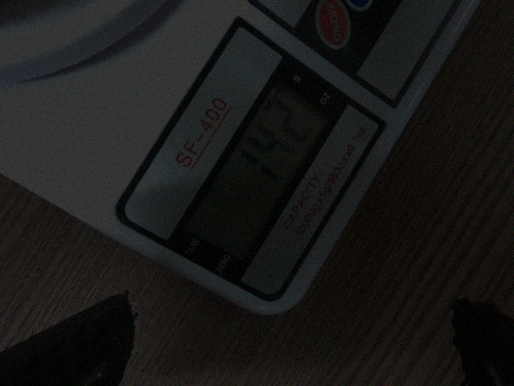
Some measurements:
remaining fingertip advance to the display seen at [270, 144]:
3.0 cm
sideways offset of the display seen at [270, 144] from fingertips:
left by 0.9 cm
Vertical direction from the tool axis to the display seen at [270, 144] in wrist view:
up
